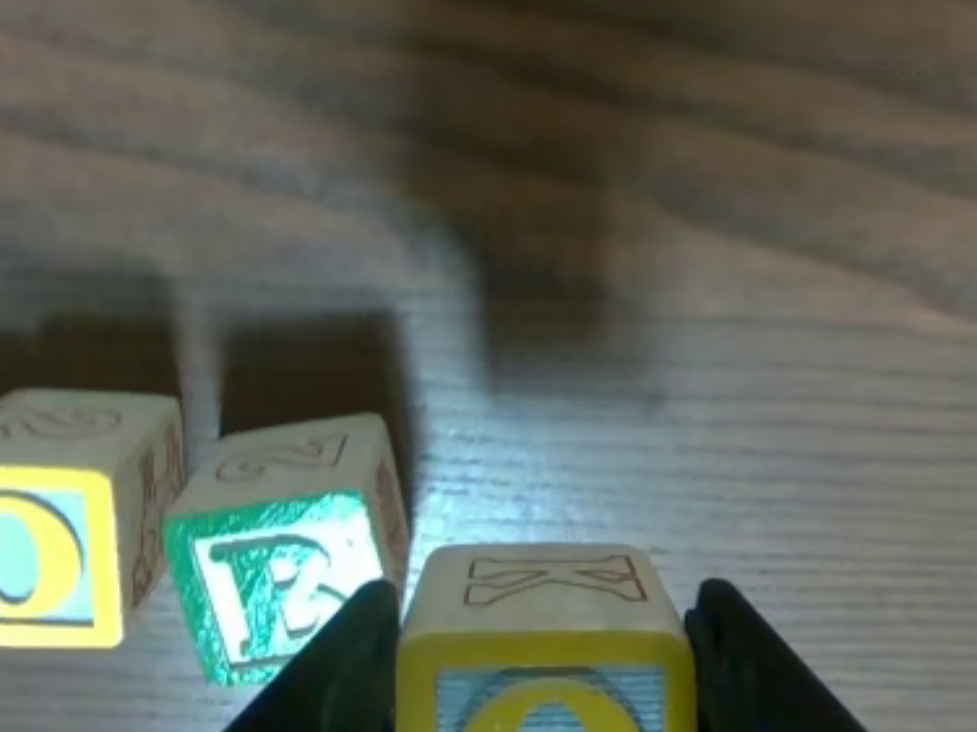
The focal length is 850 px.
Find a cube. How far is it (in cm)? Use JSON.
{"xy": [42, 488], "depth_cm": 11.9}
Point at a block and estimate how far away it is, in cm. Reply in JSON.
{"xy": [545, 660], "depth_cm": 7.9}
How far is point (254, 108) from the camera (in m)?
0.135
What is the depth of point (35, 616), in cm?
12.3
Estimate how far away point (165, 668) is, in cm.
16.2
